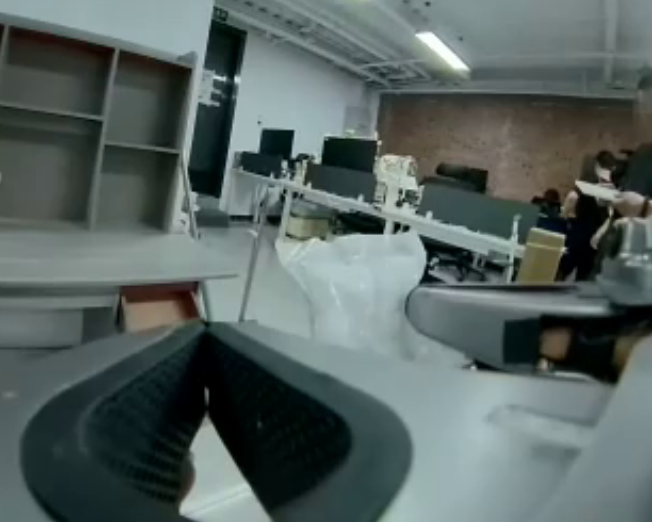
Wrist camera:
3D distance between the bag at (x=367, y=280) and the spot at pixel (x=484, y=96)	19.5 feet
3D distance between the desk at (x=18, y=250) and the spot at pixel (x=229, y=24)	14.6 feet
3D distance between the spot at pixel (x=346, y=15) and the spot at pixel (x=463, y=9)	4.5 feet
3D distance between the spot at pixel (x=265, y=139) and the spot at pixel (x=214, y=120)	2.7 feet
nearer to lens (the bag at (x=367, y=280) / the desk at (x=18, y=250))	The bag
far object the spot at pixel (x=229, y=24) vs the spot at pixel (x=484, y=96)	The spot at pixel (x=484, y=96)
